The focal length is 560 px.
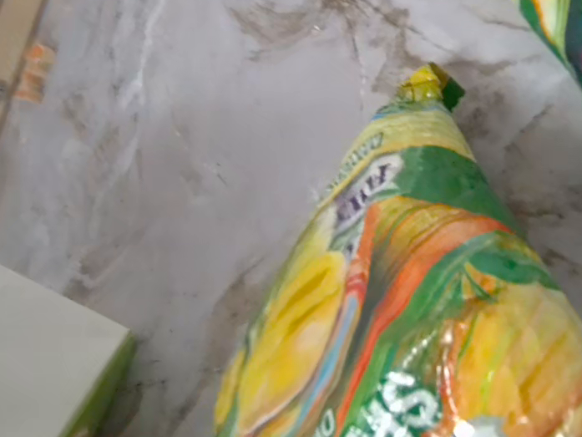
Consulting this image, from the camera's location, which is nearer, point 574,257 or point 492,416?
point 492,416

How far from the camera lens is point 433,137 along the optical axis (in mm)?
139

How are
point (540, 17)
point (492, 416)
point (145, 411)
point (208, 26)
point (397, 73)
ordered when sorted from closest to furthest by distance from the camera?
point (492, 416)
point (540, 17)
point (397, 73)
point (145, 411)
point (208, 26)

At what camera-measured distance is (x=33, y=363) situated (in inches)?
10.77

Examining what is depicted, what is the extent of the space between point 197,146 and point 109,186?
0.324 ft

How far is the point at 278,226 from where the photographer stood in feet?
0.778

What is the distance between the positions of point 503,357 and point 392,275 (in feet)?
0.108

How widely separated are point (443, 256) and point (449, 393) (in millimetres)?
25

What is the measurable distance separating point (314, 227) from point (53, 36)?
1.525 feet

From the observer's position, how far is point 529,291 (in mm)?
95

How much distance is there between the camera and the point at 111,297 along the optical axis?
348 mm

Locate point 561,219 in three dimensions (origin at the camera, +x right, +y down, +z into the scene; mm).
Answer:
(70, 0, 134)

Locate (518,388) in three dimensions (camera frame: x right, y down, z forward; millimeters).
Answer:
(36, 26, 84)

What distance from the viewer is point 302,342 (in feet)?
0.450

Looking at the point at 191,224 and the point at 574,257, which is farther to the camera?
the point at 191,224

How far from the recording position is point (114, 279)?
35.0cm

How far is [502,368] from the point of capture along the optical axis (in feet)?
0.285

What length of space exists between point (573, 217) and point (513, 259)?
0.043 m

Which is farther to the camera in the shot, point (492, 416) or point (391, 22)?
point (391, 22)

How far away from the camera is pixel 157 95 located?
0.361 metres

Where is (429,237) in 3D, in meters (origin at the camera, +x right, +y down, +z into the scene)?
(0.029, 0.004, 0.113)

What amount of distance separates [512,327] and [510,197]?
0.067 m

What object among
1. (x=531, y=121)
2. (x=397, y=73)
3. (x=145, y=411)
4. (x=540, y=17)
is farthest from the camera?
(x=145, y=411)
